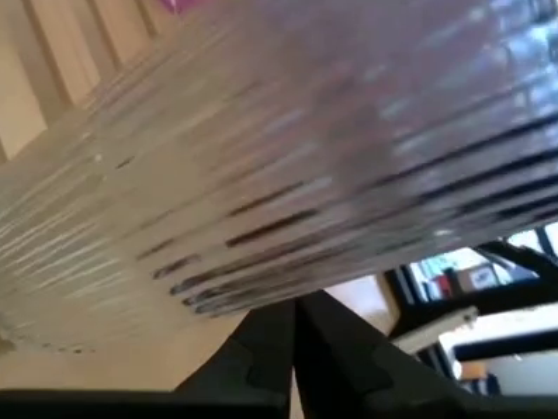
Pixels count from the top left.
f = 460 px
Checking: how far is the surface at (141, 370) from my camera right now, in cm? 32.1 centimetres
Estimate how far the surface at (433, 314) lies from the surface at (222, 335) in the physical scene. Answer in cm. 43.5 centimetres
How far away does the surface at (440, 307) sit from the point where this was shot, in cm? 72.2 centimetres
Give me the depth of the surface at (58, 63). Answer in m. 0.345 metres
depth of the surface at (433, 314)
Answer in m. 0.722 metres
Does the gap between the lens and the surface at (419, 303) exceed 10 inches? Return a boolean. true
